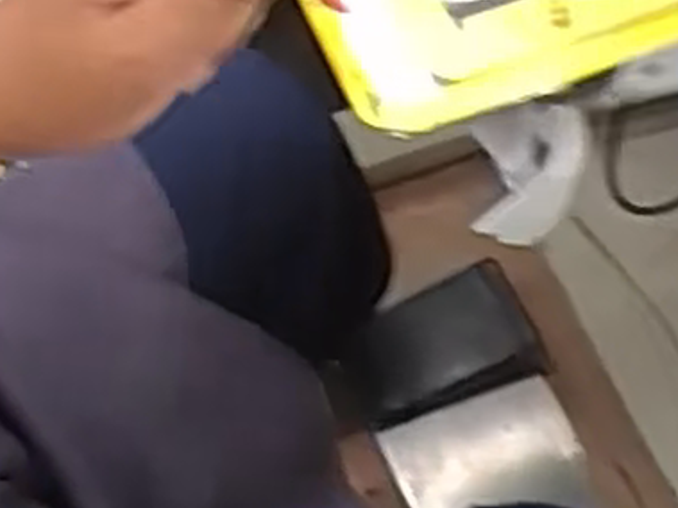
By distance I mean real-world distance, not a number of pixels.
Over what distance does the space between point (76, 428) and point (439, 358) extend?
0.597 m

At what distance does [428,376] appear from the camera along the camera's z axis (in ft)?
3.757

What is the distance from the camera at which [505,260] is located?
121.7 centimetres

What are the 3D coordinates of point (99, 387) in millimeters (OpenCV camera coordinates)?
(-103, 57, 593)

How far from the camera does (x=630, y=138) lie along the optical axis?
132.8cm

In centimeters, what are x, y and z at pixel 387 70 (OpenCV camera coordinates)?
(1.5, -5.7, 43.5)

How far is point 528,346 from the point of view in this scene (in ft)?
3.763

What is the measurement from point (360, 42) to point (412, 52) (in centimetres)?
1.6

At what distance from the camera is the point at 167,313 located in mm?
632

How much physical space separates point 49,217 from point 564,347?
0.632m

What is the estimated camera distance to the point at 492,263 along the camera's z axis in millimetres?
1196

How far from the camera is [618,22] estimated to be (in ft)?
1.467

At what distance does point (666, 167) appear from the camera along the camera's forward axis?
129.0 centimetres

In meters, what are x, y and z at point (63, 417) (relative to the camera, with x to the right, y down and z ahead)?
(-0.114, 0.068, 0.574)

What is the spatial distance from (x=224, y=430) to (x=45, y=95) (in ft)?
0.996

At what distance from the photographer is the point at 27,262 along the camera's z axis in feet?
1.954
